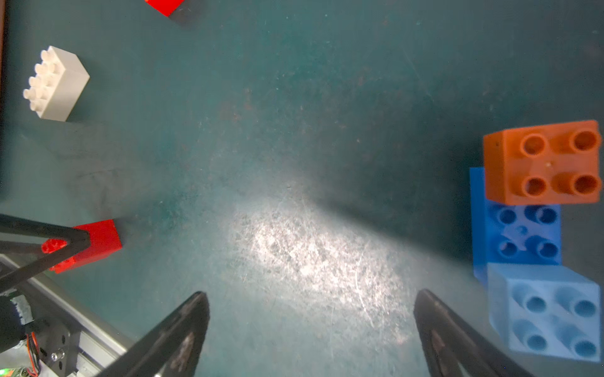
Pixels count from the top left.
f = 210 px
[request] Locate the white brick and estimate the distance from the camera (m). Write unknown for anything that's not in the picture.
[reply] <57, 85>, 0.220 m
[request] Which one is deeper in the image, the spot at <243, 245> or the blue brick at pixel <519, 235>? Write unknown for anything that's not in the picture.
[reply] spot at <243, 245>
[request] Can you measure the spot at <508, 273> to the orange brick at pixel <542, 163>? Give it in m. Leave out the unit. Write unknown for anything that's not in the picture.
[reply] 0.051
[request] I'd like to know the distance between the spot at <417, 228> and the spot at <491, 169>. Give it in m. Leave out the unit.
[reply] 0.053
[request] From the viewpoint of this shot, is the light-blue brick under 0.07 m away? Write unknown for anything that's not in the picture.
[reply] no
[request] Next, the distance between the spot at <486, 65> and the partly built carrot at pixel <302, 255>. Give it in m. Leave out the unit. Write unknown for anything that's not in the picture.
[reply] unknown
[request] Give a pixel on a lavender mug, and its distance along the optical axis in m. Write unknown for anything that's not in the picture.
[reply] unknown
